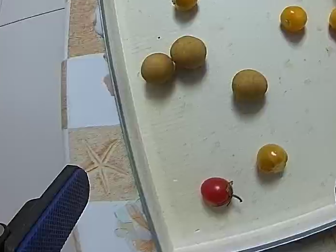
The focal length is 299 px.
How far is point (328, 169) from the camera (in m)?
0.222
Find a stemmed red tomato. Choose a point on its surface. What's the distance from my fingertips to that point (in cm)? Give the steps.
Where the fingertips would meet: pixel (210, 159), depth ≈ 13.1 cm
Stemmed red tomato: pixel (216, 191), depth ≈ 20.8 cm
Ahead = object depth − fingertip depth = 20.8 − 13.1 = 7.7 cm
Right of the fingertips ≈ 0.5 cm
Down from the fingertips ≈ 4.5 cm
Total distance = √(ahead² + right² + down²) = √(7.7² + 0.5² + 4.5²) = 8.9 cm
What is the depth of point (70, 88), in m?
0.254
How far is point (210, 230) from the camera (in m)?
0.221
